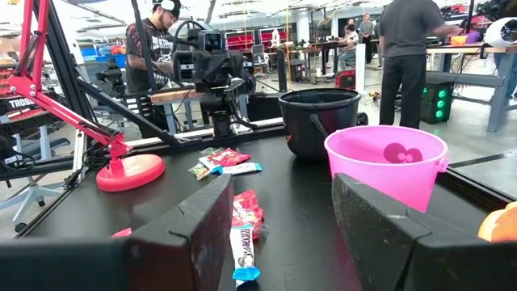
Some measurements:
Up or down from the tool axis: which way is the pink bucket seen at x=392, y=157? down
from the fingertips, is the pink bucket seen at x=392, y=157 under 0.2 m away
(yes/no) no
